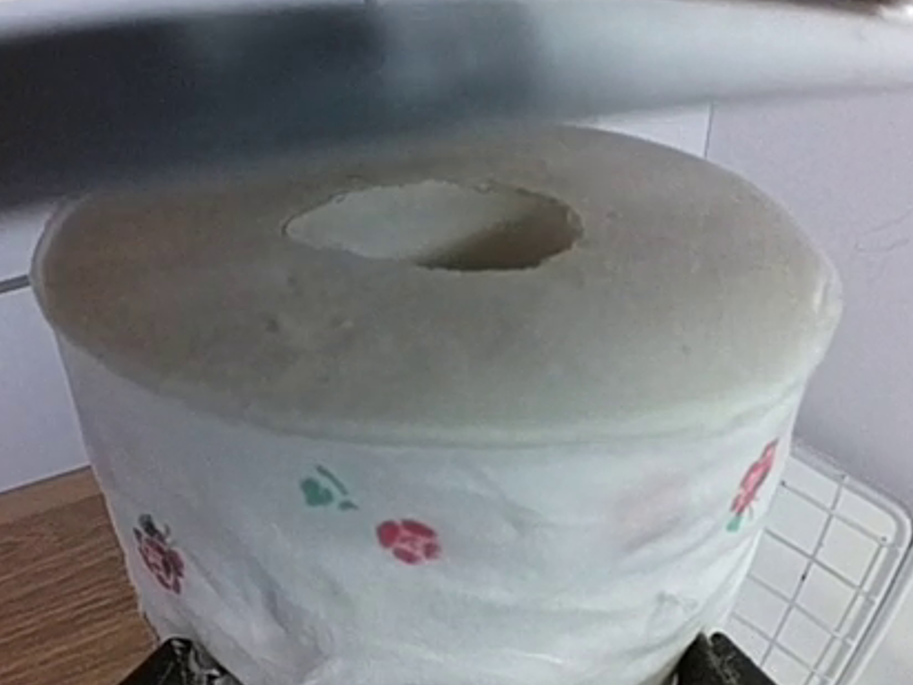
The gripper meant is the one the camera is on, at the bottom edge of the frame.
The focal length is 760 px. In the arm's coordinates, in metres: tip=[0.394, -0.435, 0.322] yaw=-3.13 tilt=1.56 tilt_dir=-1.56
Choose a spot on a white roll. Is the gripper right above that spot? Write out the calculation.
White roll: at (437, 415)
Going straight down, the gripper lands at: (446, 677)
Offset right in the image ≈ -0.004 m
Offset up in the image ≈ -0.008 m, ignoring height (the point only appears above the landing spot because of the viewpoint)
Image right, in the arm's axes = (cos(yaw), sin(yaw)) = (cos(-3.13), sin(-3.13)) = (-1.000, -0.012)
Image up, in the arm's axes = (-sin(yaw), cos(yaw)) = (0.012, -1.000)
Move = offset right × image right + offset up × image up = -0.004 × (-1.000, -0.012) + (-0.008) × (0.012, -1.000) = (0.004, 0.008) m
Goal = tip + move = (0.394, -0.435) + (0.004, 0.008) = (0.398, -0.427) m
Length of the move = √(0.004² + 0.008²) = 0.009 m
Lined up (within 0.02 m)? 0.009 < 0.02, so yes
